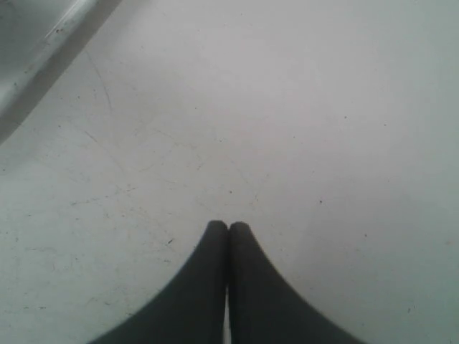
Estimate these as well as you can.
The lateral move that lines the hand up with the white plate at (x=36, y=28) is 12.5 cm to the left.
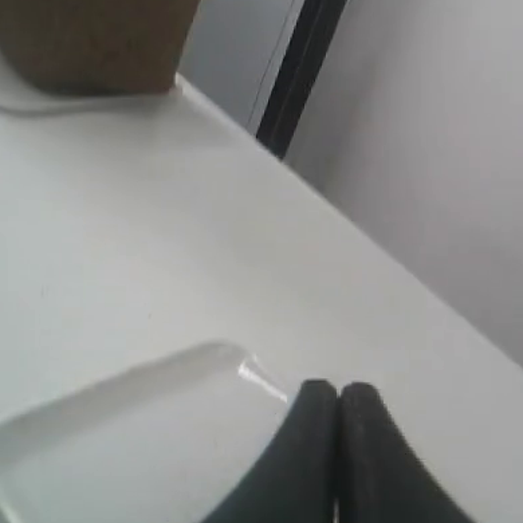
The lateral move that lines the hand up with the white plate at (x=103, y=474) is 12.7 cm to the left.
